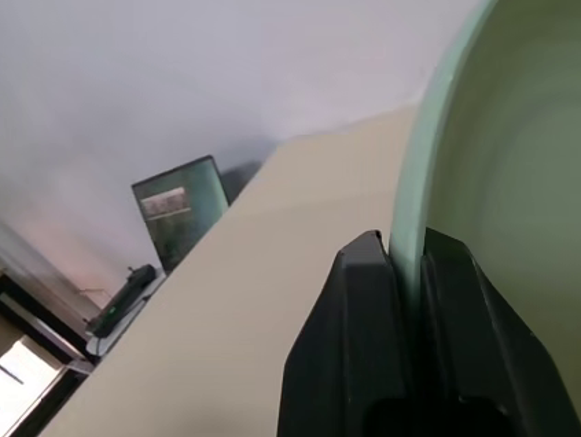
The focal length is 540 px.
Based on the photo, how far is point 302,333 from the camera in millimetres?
72

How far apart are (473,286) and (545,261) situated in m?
0.072

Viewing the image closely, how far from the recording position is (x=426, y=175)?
0.080 meters

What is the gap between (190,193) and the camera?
41.95 inches

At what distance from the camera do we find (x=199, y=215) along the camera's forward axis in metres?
1.064

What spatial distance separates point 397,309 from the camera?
0.071 meters

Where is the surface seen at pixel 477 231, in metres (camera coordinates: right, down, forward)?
(0.042, 0.003, 0.119)

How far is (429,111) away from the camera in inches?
3.33

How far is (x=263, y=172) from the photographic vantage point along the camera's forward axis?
2.750 ft

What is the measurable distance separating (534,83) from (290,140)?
2.516 ft

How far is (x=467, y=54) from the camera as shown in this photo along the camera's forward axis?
86mm

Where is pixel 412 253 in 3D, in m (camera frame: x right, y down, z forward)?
(0.018, 0.005, 0.079)

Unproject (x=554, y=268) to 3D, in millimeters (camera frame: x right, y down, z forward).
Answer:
(68, 13, 134)

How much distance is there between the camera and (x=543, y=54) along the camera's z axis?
0.126 m

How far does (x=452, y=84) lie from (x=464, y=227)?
0.136 feet
